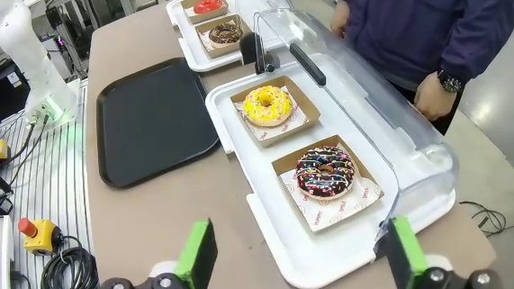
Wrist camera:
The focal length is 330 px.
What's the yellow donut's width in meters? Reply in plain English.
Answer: Close to 0.094 meters.
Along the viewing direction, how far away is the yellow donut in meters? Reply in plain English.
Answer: Close to 0.642 meters.
